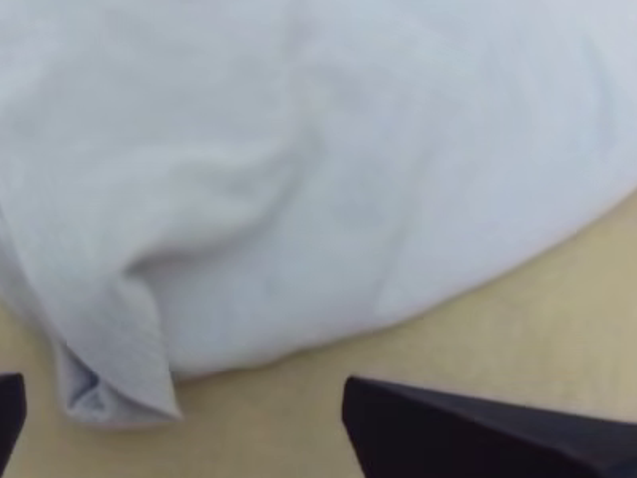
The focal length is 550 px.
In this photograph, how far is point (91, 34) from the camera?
0.553ft

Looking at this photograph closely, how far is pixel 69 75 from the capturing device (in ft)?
0.537

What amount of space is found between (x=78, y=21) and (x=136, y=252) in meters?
0.085

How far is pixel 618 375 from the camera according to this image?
233 millimetres

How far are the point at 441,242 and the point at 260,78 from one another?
8.9cm

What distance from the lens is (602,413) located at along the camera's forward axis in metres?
0.226

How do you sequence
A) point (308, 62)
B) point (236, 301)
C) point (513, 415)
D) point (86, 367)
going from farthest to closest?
point (308, 62)
point (236, 301)
point (86, 367)
point (513, 415)

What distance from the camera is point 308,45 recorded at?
0.197 m

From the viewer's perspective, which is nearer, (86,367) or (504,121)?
(86,367)

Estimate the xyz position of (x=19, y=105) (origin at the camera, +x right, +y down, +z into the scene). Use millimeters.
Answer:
(-95, -45, 156)

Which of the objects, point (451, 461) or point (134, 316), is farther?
point (134, 316)

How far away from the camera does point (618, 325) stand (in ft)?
0.774

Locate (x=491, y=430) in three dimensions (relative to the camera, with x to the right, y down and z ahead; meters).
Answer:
(0.024, 0.025, 0.068)

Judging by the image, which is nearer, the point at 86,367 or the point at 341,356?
the point at 86,367

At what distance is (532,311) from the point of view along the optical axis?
215 mm

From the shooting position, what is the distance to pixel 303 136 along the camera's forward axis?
7.46 inches

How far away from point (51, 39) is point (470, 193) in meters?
0.165

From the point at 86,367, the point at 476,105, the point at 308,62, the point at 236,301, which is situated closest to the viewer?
the point at 86,367

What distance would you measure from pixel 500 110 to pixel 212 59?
0.407 feet

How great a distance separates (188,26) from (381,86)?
0.247ft

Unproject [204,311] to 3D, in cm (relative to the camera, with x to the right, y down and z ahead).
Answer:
(-3.5, 2.3, 16.9)

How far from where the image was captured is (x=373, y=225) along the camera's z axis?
193 mm
